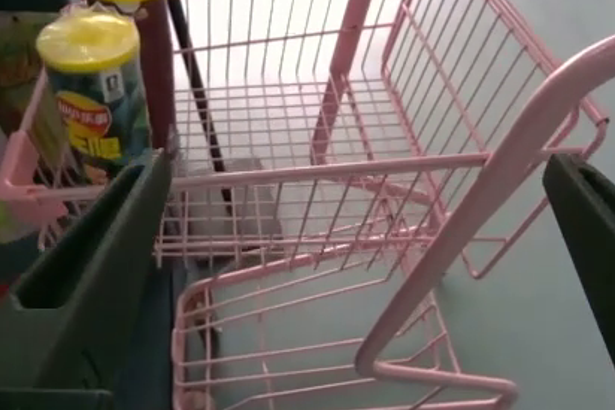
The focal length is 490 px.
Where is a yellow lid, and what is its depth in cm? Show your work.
Location: (88, 42)
Opposite edges: (38, 41), (138, 41)
Span in the image = 138 − 38 = 100 px
True span ≈ 6.7 cm
Distance from the camera = focal length × true span ÷ span in the image = 490 × 6.7 ÷ 100 = 32.8 cm
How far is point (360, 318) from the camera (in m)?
1.080
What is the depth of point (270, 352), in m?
1.016
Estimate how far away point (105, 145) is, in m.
0.388
